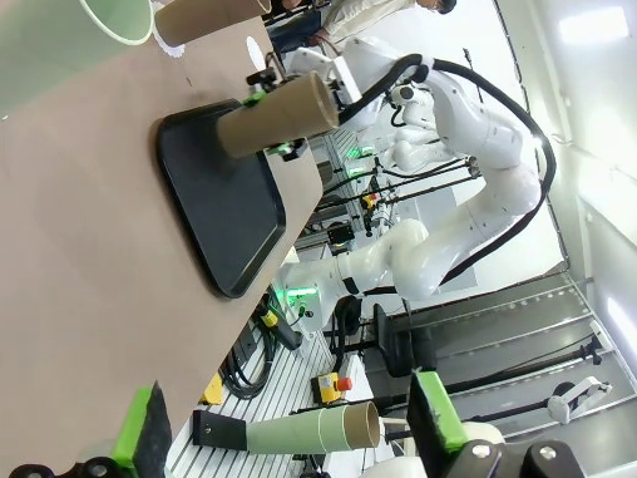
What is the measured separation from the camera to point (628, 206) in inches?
108.62

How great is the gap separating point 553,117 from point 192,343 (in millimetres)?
3953

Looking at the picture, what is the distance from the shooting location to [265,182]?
84.3cm

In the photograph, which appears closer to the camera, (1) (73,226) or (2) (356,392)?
(1) (73,226)

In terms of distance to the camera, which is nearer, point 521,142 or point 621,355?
point 521,142

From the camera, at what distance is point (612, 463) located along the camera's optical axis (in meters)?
2.231

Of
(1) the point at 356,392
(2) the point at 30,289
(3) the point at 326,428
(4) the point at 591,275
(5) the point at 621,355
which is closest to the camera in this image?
(2) the point at 30,289

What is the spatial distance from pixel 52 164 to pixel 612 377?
11.775 ft

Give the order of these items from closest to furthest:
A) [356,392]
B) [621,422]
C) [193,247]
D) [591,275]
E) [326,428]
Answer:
[193,247] → [326,428] → [356,392] → [621,422] → [591,275]

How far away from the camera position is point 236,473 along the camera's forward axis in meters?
0.748

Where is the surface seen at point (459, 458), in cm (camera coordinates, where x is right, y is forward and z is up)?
(3.1, 8.8, -4.7)

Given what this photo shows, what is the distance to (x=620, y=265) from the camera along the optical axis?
305.8 cm

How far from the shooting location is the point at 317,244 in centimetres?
244.3

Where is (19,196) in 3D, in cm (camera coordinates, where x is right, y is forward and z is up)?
(-24.3, 31.5, 3.4)

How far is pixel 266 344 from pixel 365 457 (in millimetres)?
546

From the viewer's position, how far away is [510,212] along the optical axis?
0.939 meters

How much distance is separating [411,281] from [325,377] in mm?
373

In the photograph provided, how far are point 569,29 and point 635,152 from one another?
1.027 m

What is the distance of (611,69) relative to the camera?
2.483 meters

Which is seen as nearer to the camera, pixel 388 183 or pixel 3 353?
pixel 3 353

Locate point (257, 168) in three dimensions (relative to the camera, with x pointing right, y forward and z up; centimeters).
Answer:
(-11.1, 82.3, 12.9)

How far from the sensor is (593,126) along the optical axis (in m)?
2.953

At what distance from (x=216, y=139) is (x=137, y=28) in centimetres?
41.7
